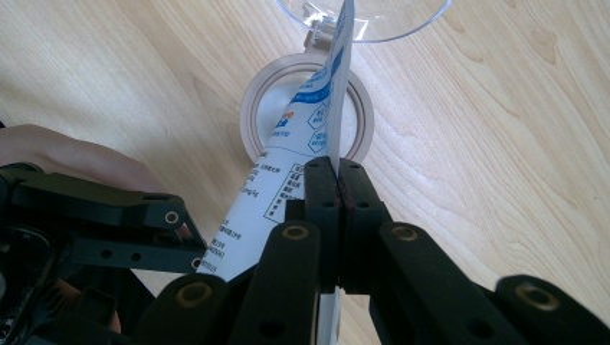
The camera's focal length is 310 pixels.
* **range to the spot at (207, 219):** 27 cm
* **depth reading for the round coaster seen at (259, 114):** 18 cm
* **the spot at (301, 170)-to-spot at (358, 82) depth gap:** 6 cm
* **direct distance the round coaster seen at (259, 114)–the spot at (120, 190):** 8 cm
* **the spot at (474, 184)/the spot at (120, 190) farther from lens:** The spot at (474, 184)
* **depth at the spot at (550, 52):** 30 cm
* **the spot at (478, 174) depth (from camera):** 30 cm
